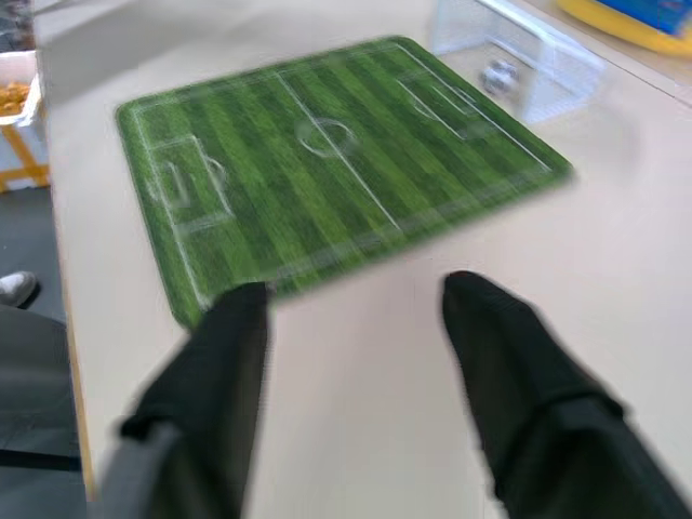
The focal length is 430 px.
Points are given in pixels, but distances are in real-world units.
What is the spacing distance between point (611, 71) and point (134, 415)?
39.6 centimetres

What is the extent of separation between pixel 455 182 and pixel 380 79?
123mm

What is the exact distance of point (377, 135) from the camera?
0.280 m

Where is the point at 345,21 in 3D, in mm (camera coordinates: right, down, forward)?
(5, -209, 372)

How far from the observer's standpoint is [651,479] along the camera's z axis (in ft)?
0.180

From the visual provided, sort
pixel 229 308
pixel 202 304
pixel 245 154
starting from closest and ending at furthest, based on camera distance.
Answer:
pixel 229 308 → pixel 202 304 → pixel 245 154

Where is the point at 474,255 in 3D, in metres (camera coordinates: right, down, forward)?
(0.068, -0.002, 0.216)

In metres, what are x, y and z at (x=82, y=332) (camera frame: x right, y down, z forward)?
(-0.116, 0.033, 0.190)

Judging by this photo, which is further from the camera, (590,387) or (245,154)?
(245,154)

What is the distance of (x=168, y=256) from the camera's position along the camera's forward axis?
21.3 centimetres

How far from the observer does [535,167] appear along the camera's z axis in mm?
254

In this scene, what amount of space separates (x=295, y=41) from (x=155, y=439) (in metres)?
0.354

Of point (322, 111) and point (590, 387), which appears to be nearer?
point (590, 387)

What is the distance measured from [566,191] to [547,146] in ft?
0.131

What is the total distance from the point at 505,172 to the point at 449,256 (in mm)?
75

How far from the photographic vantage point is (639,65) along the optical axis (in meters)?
0.332

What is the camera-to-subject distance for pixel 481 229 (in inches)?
8.90

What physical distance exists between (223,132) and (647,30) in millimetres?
340

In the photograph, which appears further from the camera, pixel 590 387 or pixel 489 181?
pixel 489 181

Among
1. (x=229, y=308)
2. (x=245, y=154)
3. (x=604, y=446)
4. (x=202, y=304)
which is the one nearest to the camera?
(x=604, y=446)

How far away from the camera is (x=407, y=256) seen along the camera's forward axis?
217mm

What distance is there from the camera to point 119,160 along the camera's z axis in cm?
25.9

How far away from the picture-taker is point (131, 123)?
28.7 cm
